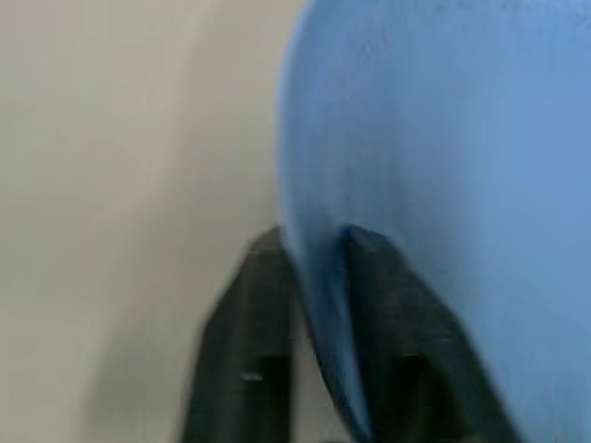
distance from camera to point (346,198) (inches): 4.2
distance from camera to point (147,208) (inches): 4.4
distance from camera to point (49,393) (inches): 3.7
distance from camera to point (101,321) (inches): 4.0
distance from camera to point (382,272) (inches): 3.0
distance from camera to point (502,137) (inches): 5.0
